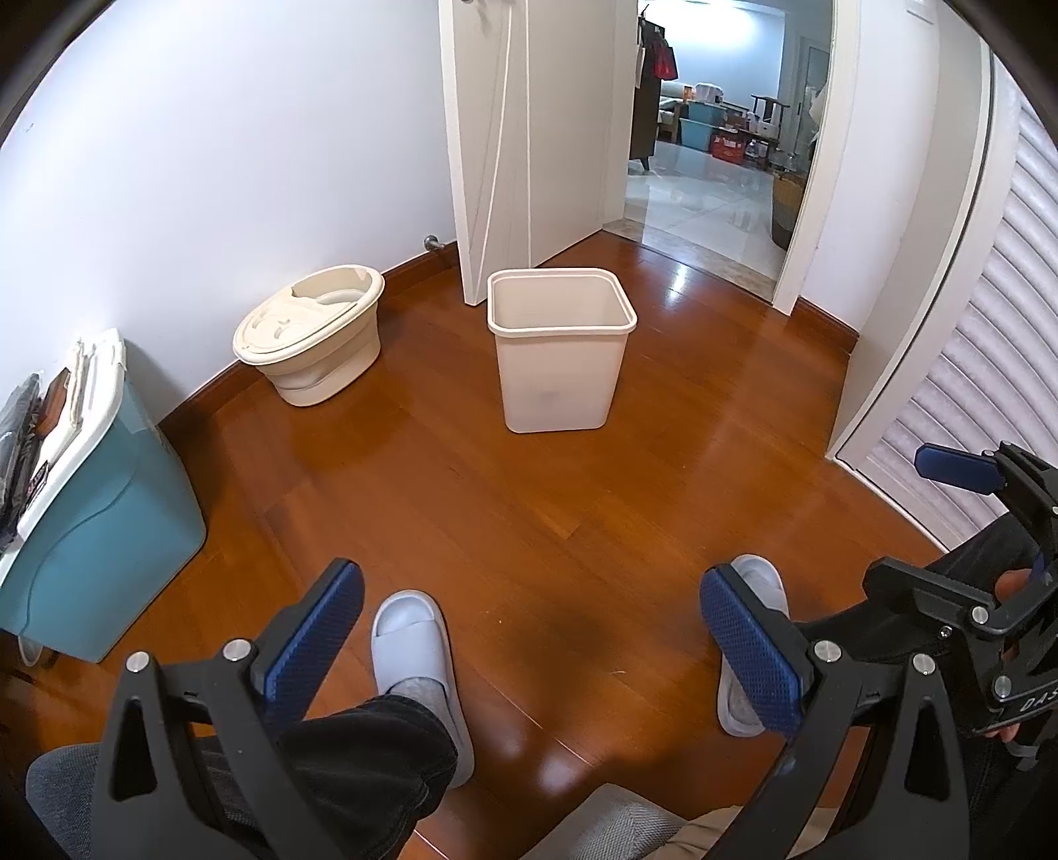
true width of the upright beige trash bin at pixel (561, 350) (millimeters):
211
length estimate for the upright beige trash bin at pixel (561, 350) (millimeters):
319
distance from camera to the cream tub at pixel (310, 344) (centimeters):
71.1
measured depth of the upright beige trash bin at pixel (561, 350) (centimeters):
64.2
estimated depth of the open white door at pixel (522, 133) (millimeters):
851
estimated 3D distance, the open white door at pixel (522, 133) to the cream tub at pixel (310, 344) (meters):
0.773
